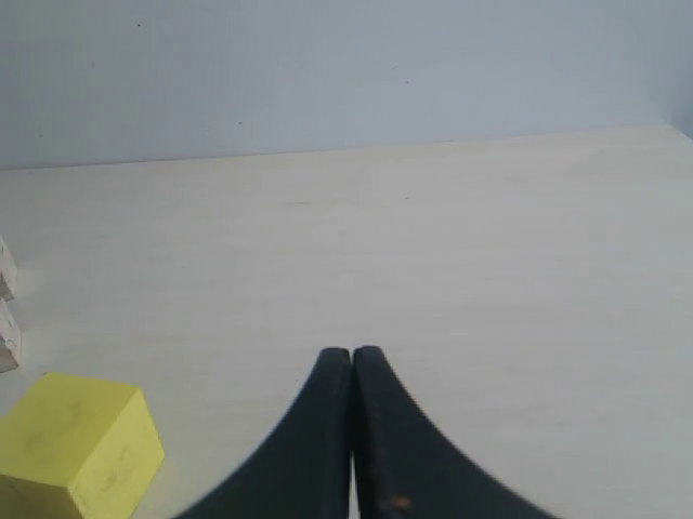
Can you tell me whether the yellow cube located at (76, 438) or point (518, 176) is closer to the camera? the yellow cube located at (76, 438)
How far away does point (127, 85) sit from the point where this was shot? 24.7 inches
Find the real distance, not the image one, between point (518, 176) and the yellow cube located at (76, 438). 19.3 inches
